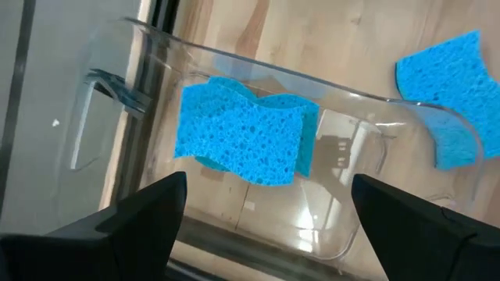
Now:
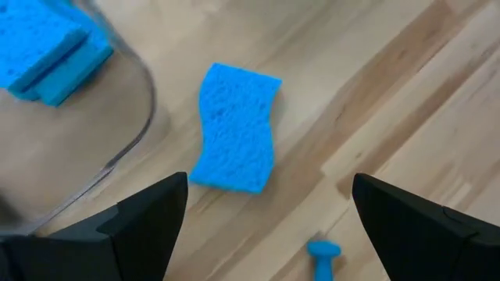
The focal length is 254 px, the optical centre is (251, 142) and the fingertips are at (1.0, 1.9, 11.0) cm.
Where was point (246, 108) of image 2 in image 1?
[459, 78]
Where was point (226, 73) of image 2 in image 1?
[419, 61]
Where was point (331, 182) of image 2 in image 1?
out of view
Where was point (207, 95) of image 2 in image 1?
[413, 90]
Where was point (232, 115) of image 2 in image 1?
[449, 92]
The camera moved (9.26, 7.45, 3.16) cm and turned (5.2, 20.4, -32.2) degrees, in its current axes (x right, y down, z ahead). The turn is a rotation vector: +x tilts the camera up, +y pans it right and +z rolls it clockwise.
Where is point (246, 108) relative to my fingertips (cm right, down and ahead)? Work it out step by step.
Same point in image 1: (459, 78)
Lens distortion: small
Without the rotation = (459, 78) rotated by (-5.2, -20.4, 32.2) degrees = (337, 186)
Disparity in x = 337 - 246 = 91 px
Pixels from centre = 337 - 251 = 86 px
Depth = (focal length × move right - pixels from centre × move ahead) / disparity = (254 × 9.26 - 86 × 3.16) / 91 = (2352.04 - 271.76) / 91 = 2080.28 / 91 = 22.9 cm
Right of the camera = (x - centre x) × depth / focal length = (246 - 251) × 22.9 / 254 = -0.5 cm
Down from the camera = (y - centre y) × depth / focal length = (108 - 142) × 22.9 / 254 = -3.1 cm
From the fingertips = (right, down, depth) - fingertips = (-0.5, -3.1, 22.9) - (1.0, 1.9, 11.0) = (-1.5, -5.0, 11.9) cm
Between the fingers? no
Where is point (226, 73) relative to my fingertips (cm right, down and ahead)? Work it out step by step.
Same point in image 1: (419, 61)
Lens distortion: small
Without the rotation = (419, 61) rotated by (-5.2, -20.4, 32.2) degrees = (321, 158)
Disparity in x = 321 - 226 = 95 px
Pixels from centre = 321 - 251 = 70 px
Depth = (focal length × move right - pixels from centre × move ahead) / disparity = (254 × 9.26 - 70 × 3.16) / 95 = (2352.04 - 221.2) / 95 = 2130.84 / 95 = 22.4 cm
Right of the camera = (x - centre x) × depth / focal length = (226 - 251) × 22.4 / 254 = -2.2 cm
Down from the camera = (y - centre y) × depth / focal length = (73 - 142) × 22.4 / 254 = -6.1 cm
From the fingertips = (right, down, depth) - fingertips = (-2.2, -6.1, 22.4) - (1.0, 1.9, 11.0) = (-3.2, -8.0, 11.4) cm
Between the fingers? no
